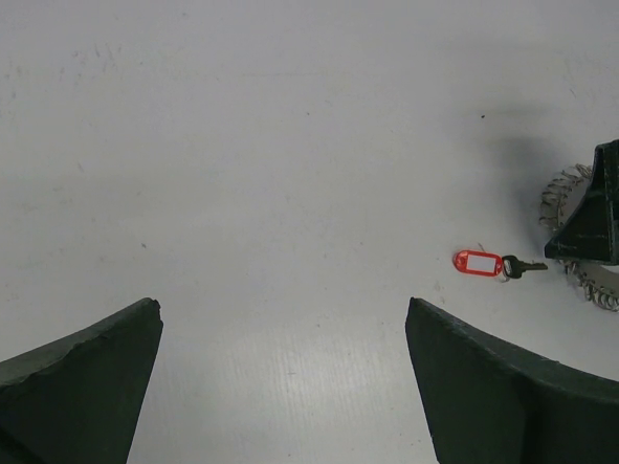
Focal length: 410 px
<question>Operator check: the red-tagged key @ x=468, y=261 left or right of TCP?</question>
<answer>right</answer>
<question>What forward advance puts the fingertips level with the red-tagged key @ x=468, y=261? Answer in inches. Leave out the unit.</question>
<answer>6.6</answer>
